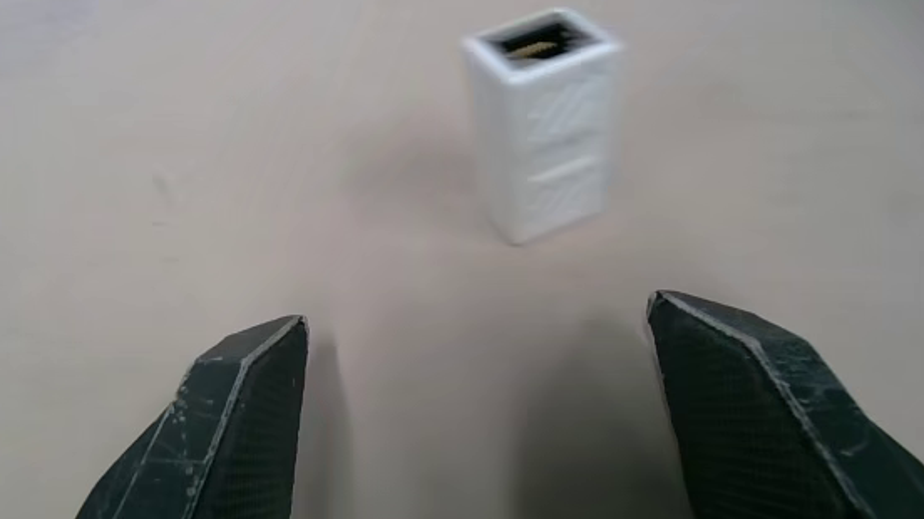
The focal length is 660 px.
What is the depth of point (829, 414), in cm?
6.3
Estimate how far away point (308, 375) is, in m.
0.110
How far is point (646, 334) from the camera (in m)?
0.109
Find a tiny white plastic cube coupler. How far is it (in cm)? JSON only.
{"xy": [541, 71], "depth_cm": 10.2}
